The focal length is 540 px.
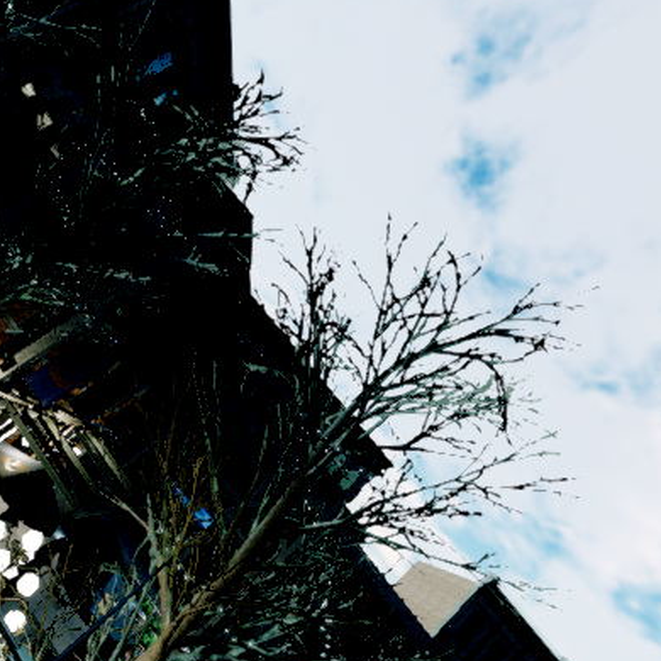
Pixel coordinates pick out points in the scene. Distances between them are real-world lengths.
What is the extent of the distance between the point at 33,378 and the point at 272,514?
22.3ft

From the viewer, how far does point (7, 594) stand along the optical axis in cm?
1047

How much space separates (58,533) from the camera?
19606 mm

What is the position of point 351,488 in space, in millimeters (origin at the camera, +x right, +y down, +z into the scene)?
(880, 7615, 27432)

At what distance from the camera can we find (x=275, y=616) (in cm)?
720

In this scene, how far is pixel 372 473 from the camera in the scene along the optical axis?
27.8m

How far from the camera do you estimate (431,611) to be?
114ft

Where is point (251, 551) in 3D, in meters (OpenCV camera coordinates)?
(-0.99, 2.63, 6.73)

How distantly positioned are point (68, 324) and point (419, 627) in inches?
973

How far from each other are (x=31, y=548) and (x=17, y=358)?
17.4ft

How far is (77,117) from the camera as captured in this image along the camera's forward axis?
41.2 ft

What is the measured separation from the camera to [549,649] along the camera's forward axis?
97.3ft

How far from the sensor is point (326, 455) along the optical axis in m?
7.21

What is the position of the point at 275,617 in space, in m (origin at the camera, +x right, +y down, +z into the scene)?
(-0.73, 3.56, 7.07)

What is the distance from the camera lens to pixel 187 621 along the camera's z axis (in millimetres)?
6552
